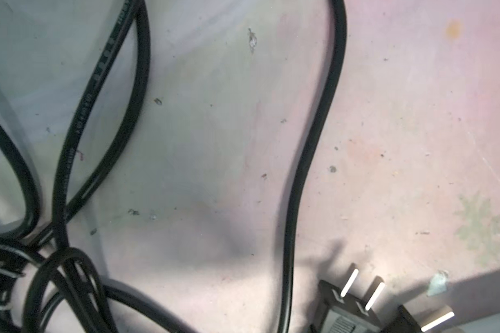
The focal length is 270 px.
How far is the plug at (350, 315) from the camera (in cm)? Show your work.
Actual size ~ 3.0 cm
Edges: (316, 310), (379, 321)
Size in the image = sqrt((379 - 316)**2 + (321 - 310)**2) = 64 px
Depth = focal length * actual size / size in the image = 270 * 3.0 / 64 = 12.7 cm
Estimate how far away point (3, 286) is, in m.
0.124
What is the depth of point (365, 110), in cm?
11.8
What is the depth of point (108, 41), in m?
0.110
